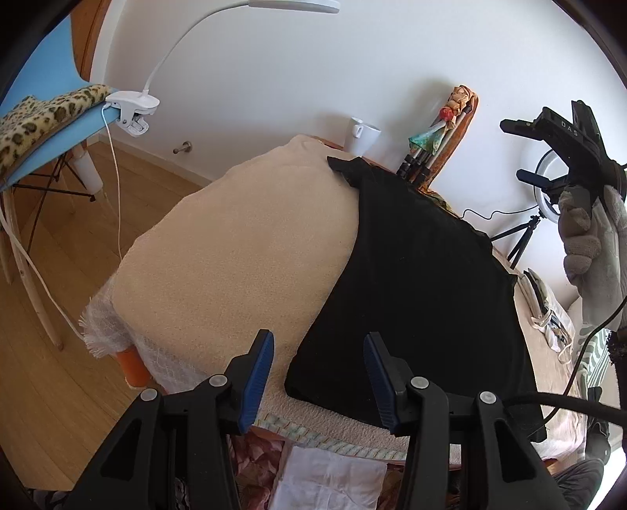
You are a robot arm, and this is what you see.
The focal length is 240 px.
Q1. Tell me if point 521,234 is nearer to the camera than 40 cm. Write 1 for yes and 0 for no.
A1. 0

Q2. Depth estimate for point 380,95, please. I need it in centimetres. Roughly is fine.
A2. 48 cm

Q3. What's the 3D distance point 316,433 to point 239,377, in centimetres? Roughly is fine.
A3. 10 cm

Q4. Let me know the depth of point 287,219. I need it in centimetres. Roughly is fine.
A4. 26 cm

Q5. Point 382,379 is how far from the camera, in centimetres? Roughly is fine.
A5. 8 cm

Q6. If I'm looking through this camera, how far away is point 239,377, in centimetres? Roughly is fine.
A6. 8 cm

